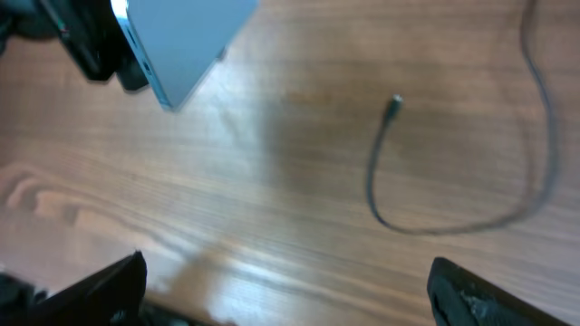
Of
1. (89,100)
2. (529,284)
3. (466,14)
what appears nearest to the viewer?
(529,284)

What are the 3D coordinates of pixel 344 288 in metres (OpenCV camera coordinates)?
(0.075, 0.164, 0.381)

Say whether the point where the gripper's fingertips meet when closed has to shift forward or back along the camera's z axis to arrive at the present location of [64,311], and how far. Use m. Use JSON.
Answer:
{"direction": "back", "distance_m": 0.033}

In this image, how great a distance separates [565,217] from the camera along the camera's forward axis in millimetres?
307

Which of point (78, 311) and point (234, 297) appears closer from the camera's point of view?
point (78, 311)

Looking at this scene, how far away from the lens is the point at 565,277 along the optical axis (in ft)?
1.002

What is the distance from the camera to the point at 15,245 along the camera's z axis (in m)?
0.619

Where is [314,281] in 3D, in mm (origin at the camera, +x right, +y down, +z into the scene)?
(36, 161, 396)

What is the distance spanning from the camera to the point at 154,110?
1.663ft

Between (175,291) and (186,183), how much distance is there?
0.176 meters

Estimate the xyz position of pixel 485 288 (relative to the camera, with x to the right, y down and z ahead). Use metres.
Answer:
(0.048, 0.031, 0.070)

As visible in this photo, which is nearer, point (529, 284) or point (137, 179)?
point (529, 284)

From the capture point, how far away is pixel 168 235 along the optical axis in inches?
19.00

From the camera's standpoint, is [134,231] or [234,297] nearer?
[234,297]

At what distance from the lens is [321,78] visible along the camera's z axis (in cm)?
40.6

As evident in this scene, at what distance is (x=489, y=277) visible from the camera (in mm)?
328

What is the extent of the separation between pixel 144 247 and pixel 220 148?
0.222 m

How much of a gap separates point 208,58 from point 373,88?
0.799 feet

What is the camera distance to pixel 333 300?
38.6 cm

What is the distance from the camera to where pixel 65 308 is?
62 millimetres

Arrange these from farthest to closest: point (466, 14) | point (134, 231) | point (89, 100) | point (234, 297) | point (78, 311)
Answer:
1. point (89, 100)
2. point (134, 231)
3. point (234, 297)
4. point (466, 14)
5. point (78, 311)

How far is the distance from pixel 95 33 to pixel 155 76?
70 mm

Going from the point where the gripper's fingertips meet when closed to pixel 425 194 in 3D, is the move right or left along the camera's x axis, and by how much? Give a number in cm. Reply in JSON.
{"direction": "right", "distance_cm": 16.8}

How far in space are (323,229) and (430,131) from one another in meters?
0.182

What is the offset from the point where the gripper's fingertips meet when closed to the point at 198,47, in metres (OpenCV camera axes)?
(-0.058, -0.110, 0.097)

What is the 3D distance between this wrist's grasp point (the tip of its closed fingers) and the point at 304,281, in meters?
0.332

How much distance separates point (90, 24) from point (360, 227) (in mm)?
340
